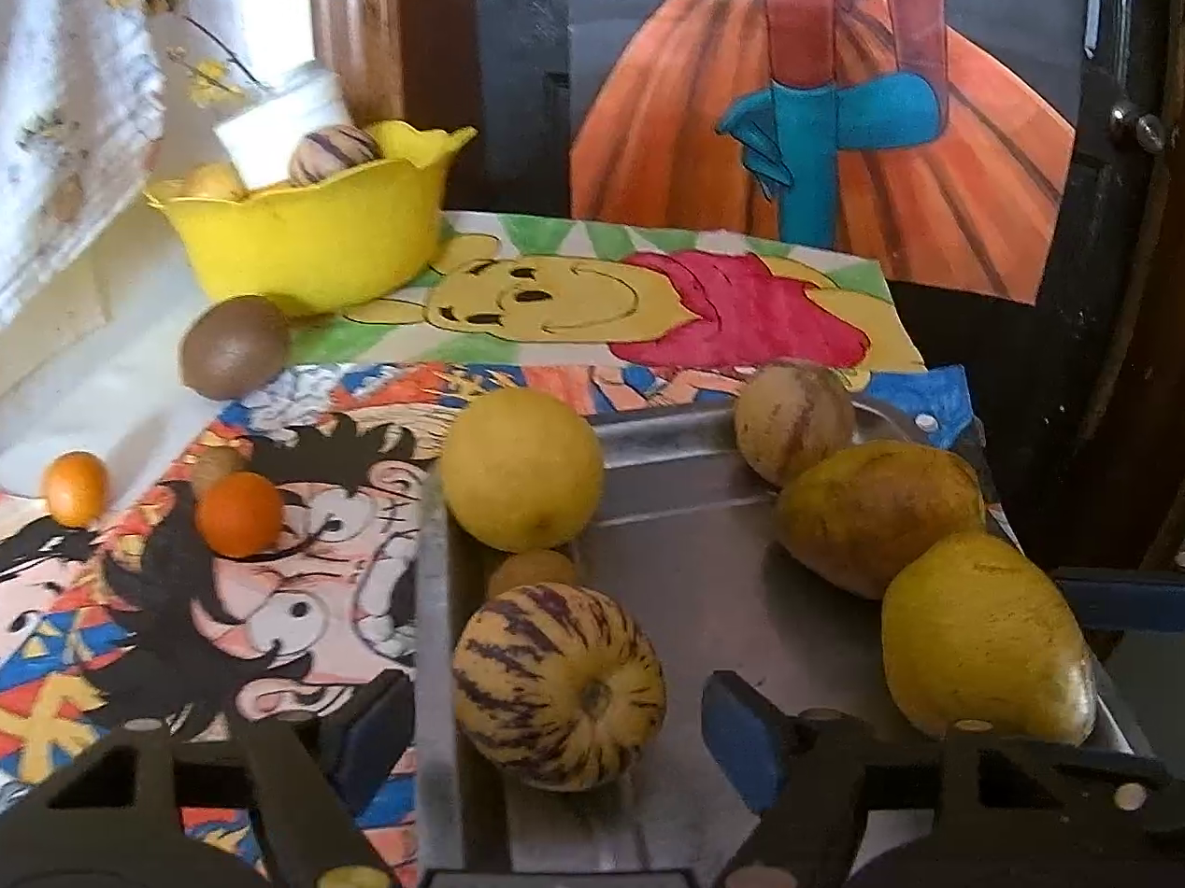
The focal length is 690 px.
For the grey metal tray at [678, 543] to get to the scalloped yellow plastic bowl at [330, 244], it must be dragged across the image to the left.
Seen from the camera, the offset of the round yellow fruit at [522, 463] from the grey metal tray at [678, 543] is 5 centimetres left, 3 centimetres up and 2 centimetres back.
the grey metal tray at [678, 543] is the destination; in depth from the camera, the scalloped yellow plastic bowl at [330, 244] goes closer
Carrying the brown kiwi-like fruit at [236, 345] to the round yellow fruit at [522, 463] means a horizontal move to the right in the frame.
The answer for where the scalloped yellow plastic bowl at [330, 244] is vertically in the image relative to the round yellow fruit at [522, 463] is up.
